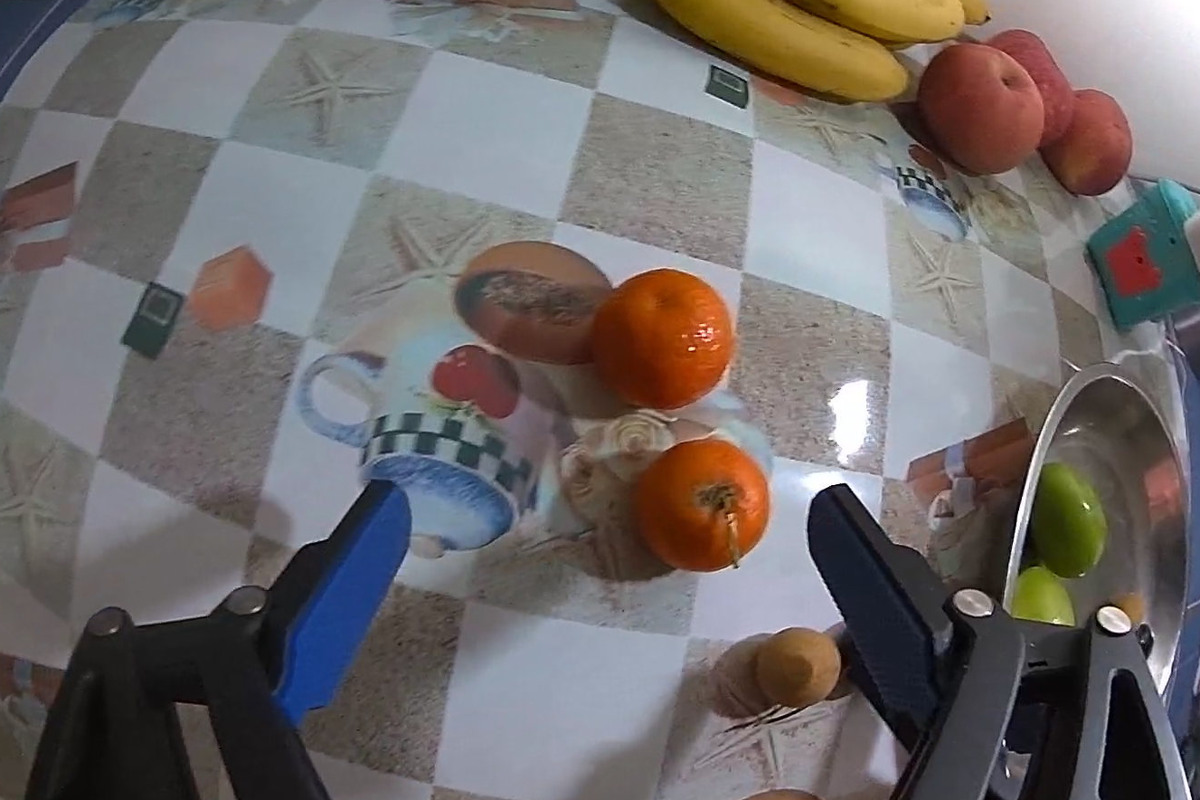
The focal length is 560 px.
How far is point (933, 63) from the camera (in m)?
0.236
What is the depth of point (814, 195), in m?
0.213
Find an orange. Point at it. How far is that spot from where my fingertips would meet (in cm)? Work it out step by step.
Where the fingertips would meet: pixel (603, 475), depth: about 13.1 cm
Orange: pixel (663, 340), depth: about 14.5 cm
Ahead = object depth - fingertip depth = 14.5 - 13.1 = 1.4 cm
Right of the fingertips: about 1.6 cm
Down from the fingertips: about -3.2 cm
Total distance = sqrt(ahead^2 + right^2 + down^2) = sqrt(1.4^2 + 1.6^2 + (-3.2)^2) = 3.8 cm
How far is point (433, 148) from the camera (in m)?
0.183
